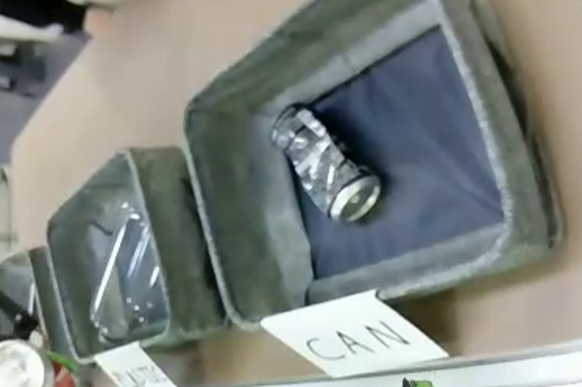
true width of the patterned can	51 millimeters
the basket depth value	316 millimeters
